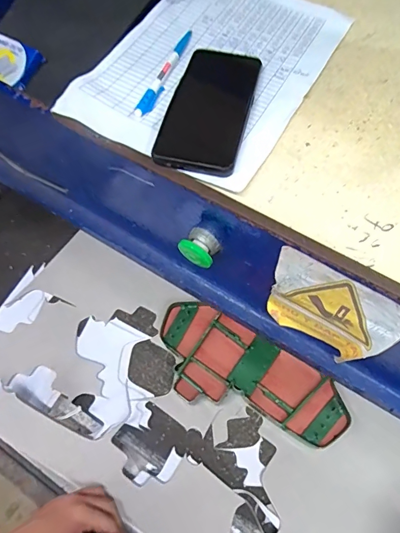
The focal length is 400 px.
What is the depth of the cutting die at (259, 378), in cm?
58.1
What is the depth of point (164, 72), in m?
0.420
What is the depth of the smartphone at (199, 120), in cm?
39.0
